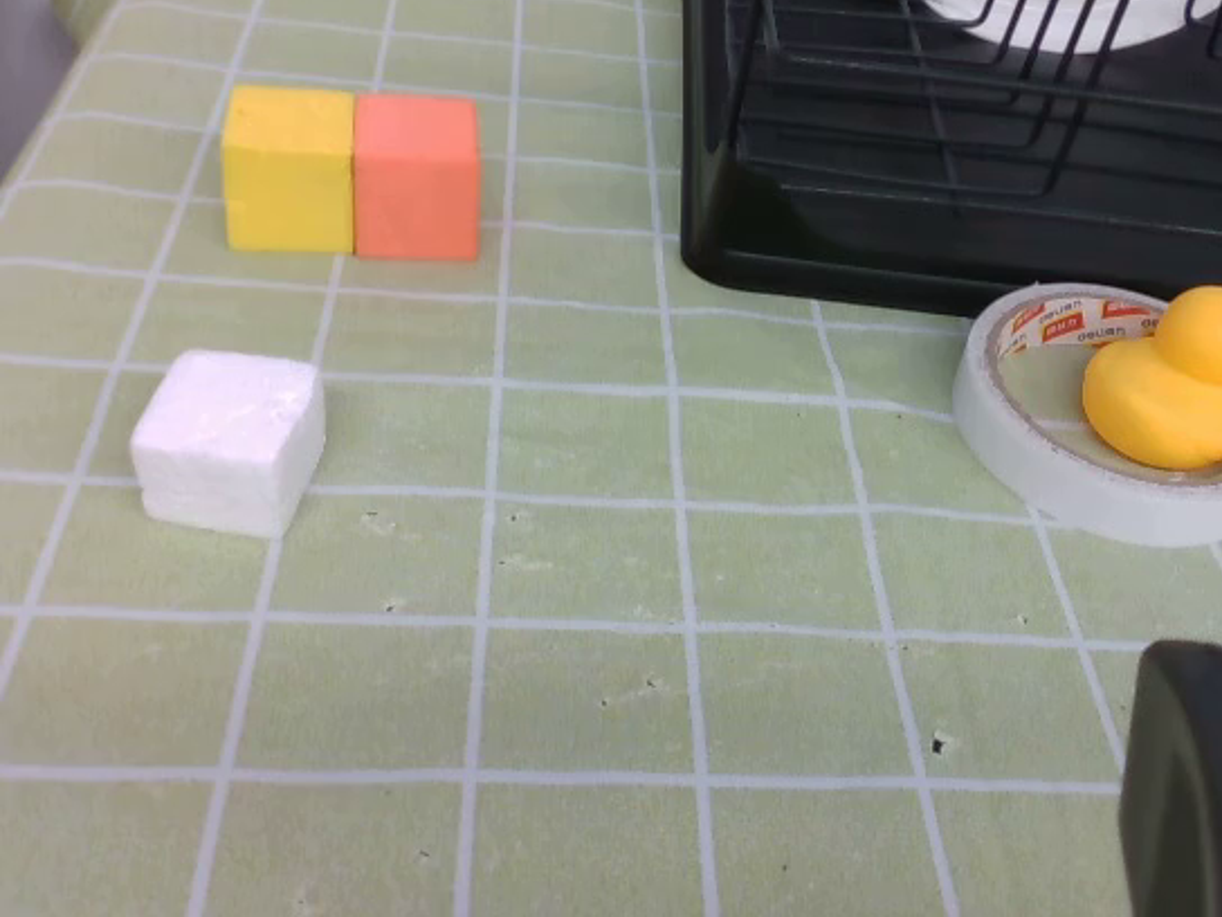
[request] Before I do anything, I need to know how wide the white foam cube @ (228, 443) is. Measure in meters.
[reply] ~0.043 m
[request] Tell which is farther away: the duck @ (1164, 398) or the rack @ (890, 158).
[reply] the rack
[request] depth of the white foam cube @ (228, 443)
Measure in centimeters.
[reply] ~32.3 cm
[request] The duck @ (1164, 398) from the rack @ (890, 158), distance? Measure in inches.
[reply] ~5.3 in
